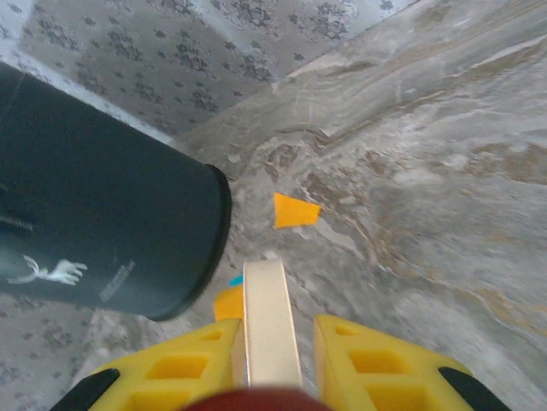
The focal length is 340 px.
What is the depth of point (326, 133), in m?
0.358
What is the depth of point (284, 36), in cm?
39.4
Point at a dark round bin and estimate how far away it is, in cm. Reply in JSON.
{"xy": [114, 222], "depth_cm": 32.6}
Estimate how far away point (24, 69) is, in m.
0.502
